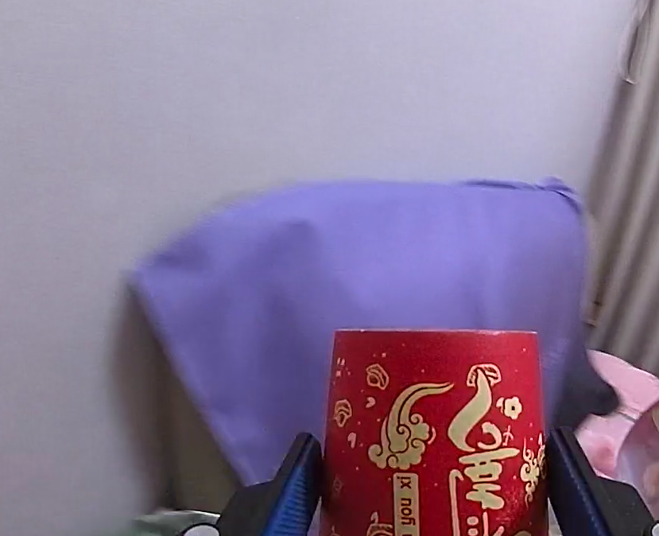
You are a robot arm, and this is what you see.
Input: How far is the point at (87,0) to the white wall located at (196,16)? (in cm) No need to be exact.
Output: Roughly 8 cm
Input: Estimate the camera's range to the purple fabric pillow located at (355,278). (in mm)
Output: Roughly 347 mm
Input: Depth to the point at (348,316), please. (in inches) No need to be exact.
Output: Roughly 13 in
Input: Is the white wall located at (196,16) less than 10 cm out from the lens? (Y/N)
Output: N
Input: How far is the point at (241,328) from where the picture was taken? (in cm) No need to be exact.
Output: Roughly 31 cm
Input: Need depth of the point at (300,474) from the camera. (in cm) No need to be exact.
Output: Roughly 10 cm
